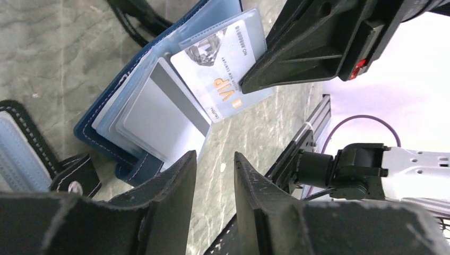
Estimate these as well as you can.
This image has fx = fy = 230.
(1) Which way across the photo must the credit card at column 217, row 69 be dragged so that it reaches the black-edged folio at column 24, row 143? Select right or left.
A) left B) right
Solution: A) left
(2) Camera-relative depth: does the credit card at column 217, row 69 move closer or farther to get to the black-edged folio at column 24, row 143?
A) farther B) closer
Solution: B) closer
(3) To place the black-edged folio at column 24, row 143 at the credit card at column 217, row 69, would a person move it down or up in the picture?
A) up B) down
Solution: A) up
